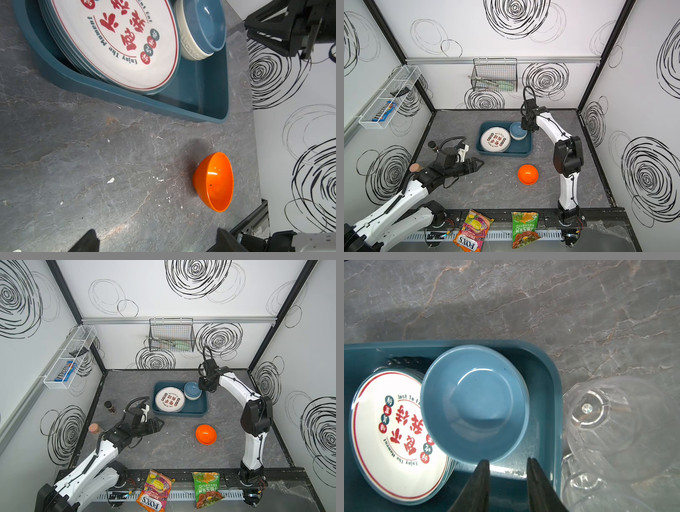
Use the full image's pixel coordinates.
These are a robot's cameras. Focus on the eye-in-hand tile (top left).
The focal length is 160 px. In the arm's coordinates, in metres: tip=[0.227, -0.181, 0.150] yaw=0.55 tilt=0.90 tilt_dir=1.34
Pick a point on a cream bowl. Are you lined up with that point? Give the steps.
Cream bowl: pixel (190, 47)
Where the gripper would land if lowered straight down: (79, 199)
Error right in the image: about 0.160 m
Error up in the image: about 0.241 m
Image right, in the arm's axes = (cos(yaw), sin(yaw)) = (cos(0.55), sin(0.55)) = (0.853, 0.523)
Image up, in the arm's axes = (-sin(yaw), cos(yaw)) = (-0.523, 0.853)
Move = error right * image right + error up * image up = 0.160 * (0.853, 0.523) + 0.241 * (-0.523, 0.853) = (0.010, 0.289) m
New position = tip + move = (0.227, -0.181) + (0.010, 0.289) = (0.237, 0.108) m
Length of the move = sqrt(0.010^2 + 0.289^2) = 0.289 m
Lined up (within 0.02 m)? 0.289 >= 0.02, so no
